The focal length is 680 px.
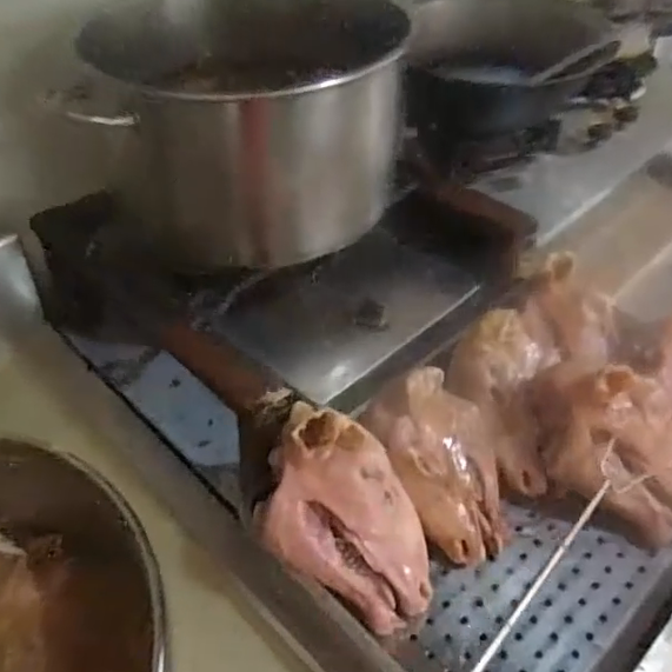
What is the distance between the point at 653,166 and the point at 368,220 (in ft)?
1.92

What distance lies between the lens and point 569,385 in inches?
28.54

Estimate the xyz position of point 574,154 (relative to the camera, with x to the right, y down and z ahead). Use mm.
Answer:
(391, -297, 1120)

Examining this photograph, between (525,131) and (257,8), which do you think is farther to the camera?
(525,131)

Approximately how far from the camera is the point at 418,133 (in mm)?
1048

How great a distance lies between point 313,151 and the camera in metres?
0.79

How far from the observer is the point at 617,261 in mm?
1018

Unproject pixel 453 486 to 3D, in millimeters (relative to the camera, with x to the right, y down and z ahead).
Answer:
(122, 155, 717)

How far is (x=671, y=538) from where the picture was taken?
72.6cm

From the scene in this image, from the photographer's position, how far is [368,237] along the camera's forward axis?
3.010 ft

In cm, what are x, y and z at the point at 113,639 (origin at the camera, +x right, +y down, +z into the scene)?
(-30.6, 41.7, 94.8)

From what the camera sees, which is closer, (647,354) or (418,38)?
(647,354)

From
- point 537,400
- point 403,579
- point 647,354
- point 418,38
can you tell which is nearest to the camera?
point 403,579

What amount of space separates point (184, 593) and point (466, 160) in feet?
2.45

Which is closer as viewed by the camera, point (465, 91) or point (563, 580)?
point (563, 580)

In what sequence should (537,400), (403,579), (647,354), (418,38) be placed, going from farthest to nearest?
(418,38) → (647,354) → (537,400) → (403,579)

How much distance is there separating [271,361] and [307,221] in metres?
0.18

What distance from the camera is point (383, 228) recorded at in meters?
0.92

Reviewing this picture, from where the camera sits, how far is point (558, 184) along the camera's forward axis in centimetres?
112.0

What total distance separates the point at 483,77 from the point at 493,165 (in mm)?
135

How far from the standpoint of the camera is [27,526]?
3.282ft

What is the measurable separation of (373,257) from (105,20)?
0.44 metres

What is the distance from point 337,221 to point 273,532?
0.38m
